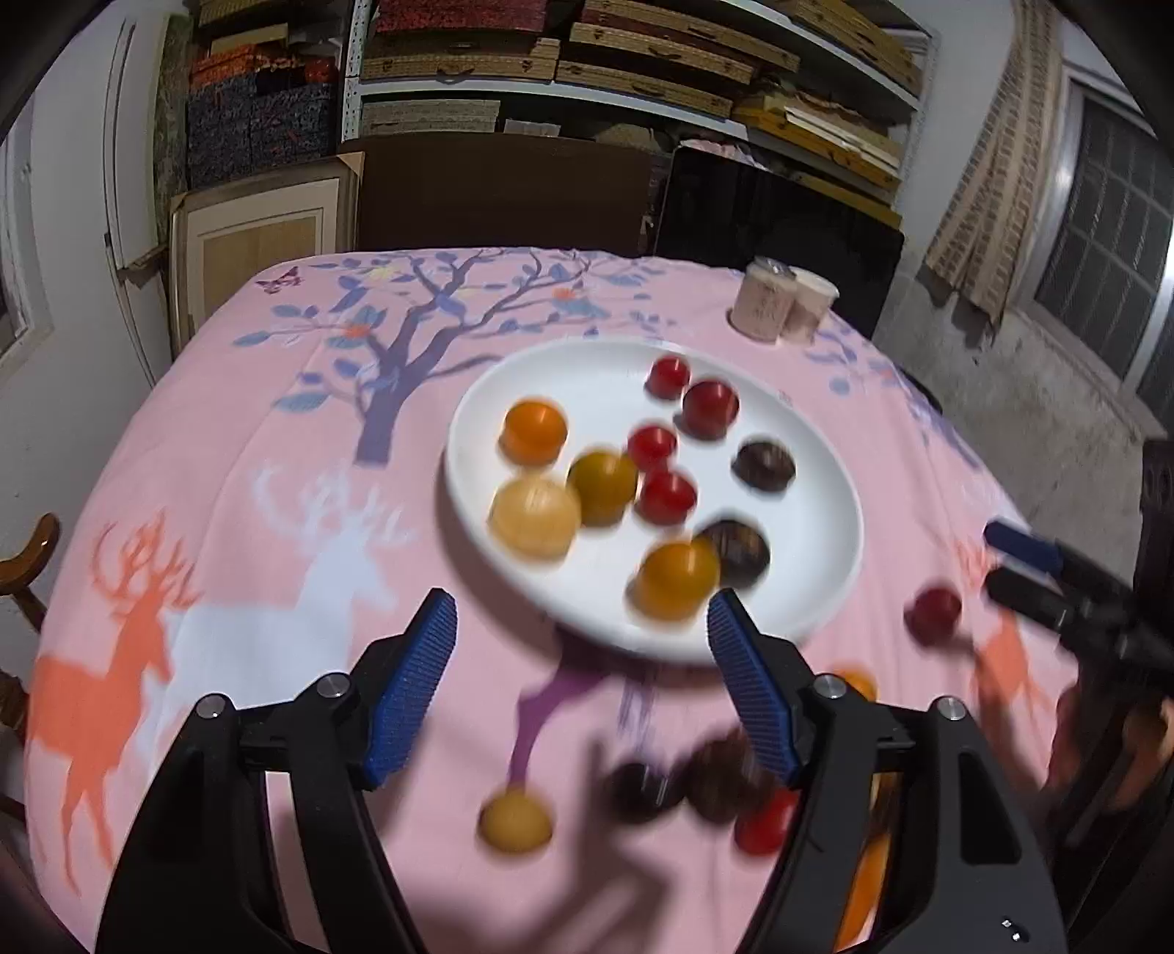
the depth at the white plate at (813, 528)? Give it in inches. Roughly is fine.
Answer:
Maybe 10 inches.
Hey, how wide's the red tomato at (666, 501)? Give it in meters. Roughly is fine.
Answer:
It measures about 0.03 meters.
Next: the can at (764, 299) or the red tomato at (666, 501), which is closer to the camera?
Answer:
The nearer one is the red tomato.
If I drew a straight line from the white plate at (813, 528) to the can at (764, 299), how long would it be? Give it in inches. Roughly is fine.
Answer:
approx 12 inches
